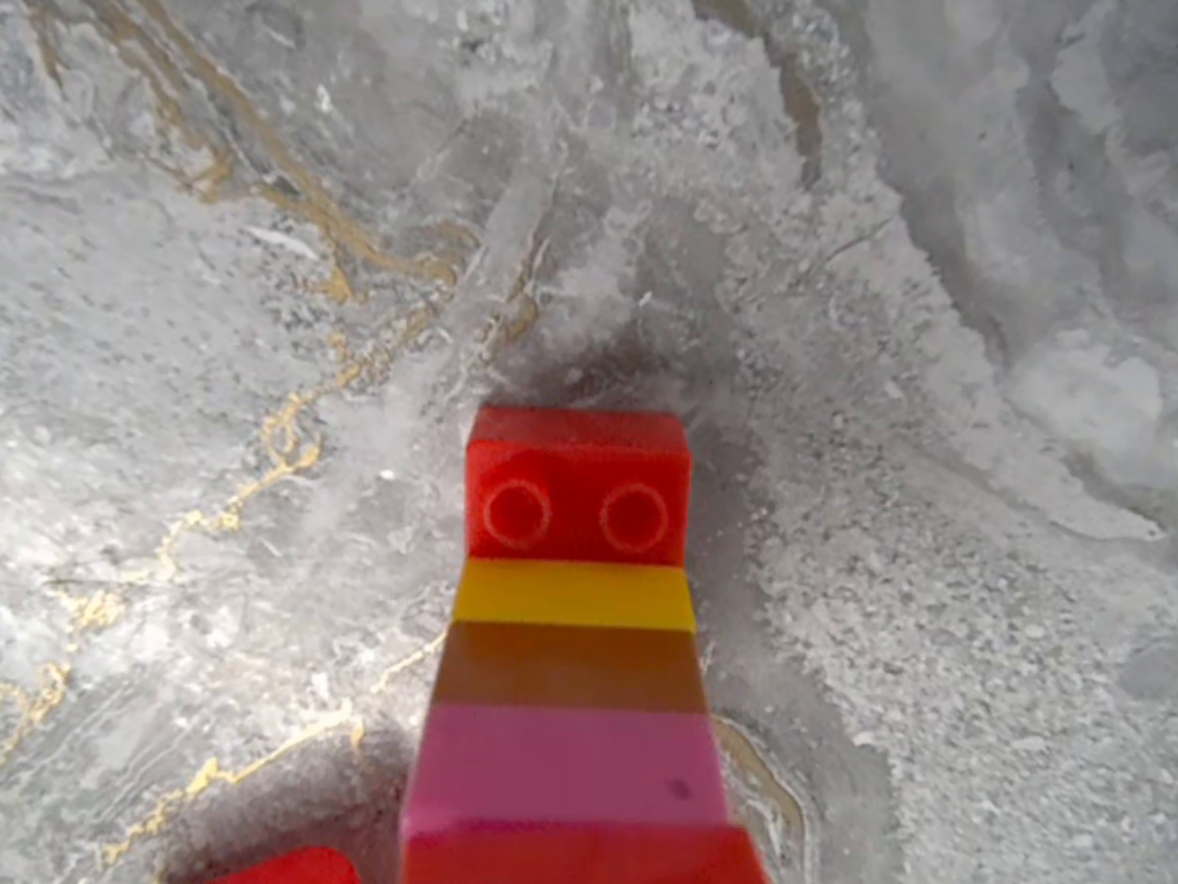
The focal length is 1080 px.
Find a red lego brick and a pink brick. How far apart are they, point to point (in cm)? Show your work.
Red lego brick: at (572, 482), depth ≈ 14.6 cm
Pink brick: at (508, 764), depth ≈ 10.8 cm
Difference in the image plane ≈ 2.8 cm
Depth difference = 14.6 − 10.8 = 3.8 cm
Straight-line distance = √(difference in the image plane² + depth difference²) = √(2.8² + 3.8²) = 4.7 cm
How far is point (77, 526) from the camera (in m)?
0.17
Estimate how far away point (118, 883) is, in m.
0.20
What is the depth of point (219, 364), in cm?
16.6
